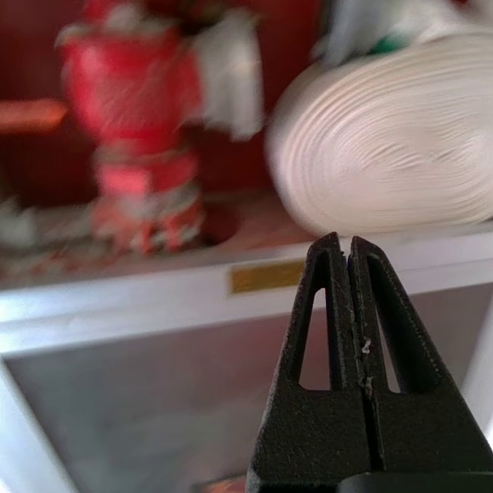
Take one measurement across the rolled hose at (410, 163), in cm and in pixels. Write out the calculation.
True size ≈ 18.2 cm
Opposite edges: (399, 50), (417, 226)
Size in the image = √((417 - 399)² + (226 - 50)²) = 177 px
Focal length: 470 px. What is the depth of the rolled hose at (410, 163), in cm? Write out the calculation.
Depth = focal length · true size / size in the image = 470 · 18.2 / 177 = 48.3 cm
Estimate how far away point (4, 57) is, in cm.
44.8
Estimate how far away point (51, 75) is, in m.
0.468
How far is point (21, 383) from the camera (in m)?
0.495
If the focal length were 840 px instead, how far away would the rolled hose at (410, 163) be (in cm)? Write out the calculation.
Depth = focal length · true size / size in the image = 840 · 18.2 / 177 = 86.4 cm
